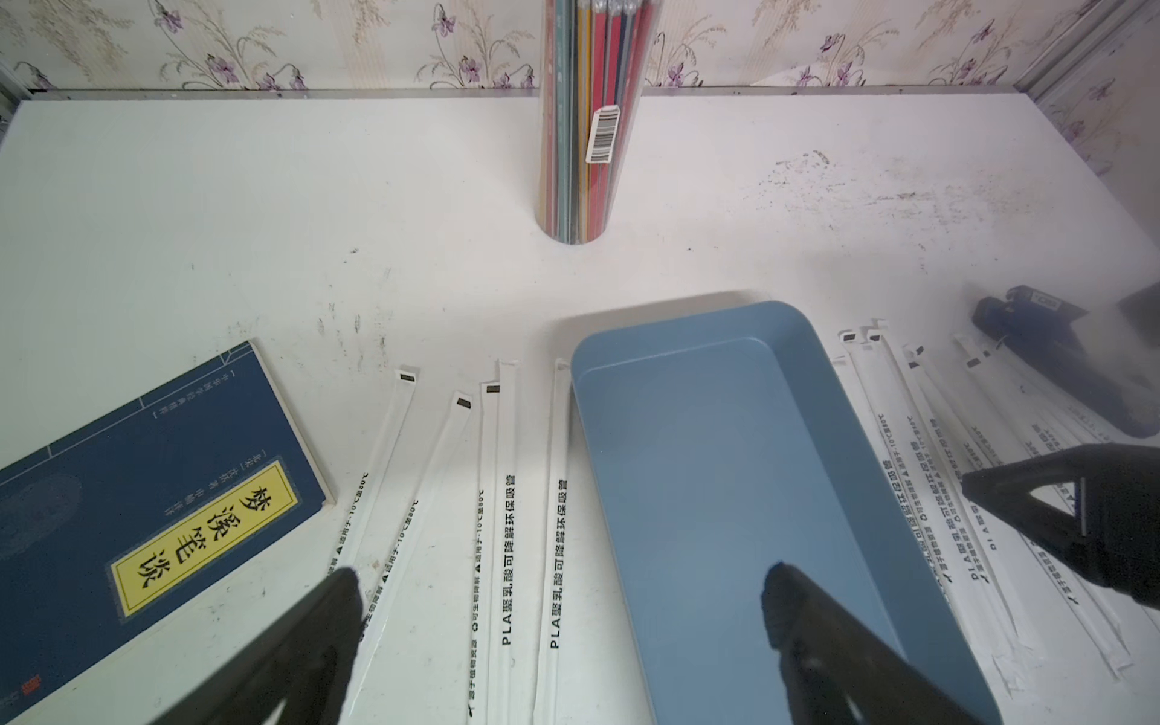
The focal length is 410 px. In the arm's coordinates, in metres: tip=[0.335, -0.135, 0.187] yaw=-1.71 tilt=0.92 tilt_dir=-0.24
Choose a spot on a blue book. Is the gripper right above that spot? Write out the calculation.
Blue book: pixel (144, 501)
Spot straight below the gripper: (539, 572)
Offset right in the picture ≈ -0.233 m
Offset up in the picture ≈ 0.036 m
Picture right, in the arm's axes = (cos(yaw), sin(yaw)) = (cos(-1.71), sin(-1.71)) = (-0.139, -0.990)
Picture up, in the arm's axes = (-sin(yaw), cos(yaw)) = (0.990, -0.139)
Move = offset right × picture right + offset up × picture up = -0.233 × (-0.139, -0.990) + 0.036 × (0.990, -0.139) = (0.068, 0.226) m
Target = tip + move = (0.335, -0.135) + (0.068, 0.226) = (0.403, 0.091) m
Length of the move = √(0.068² + 0.226²) = 0.236 m
Lined up (within 0.02 m)? 0.236 ≥ 0.02, so no
